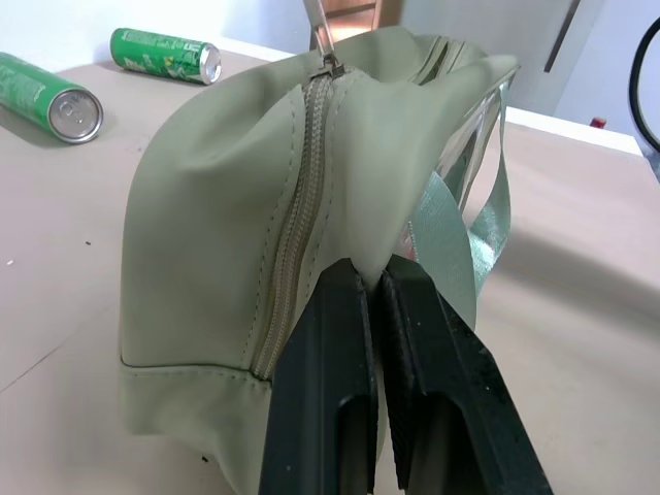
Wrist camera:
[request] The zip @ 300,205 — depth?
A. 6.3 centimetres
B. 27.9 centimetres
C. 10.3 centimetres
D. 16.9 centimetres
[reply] C
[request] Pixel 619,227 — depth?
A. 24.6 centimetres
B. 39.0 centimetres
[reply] B
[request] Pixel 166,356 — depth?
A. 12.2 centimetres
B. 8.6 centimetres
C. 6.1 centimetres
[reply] A
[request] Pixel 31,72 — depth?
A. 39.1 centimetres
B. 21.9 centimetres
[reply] A
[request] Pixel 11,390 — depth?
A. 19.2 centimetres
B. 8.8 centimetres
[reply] A
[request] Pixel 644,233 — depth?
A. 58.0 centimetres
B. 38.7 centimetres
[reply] B
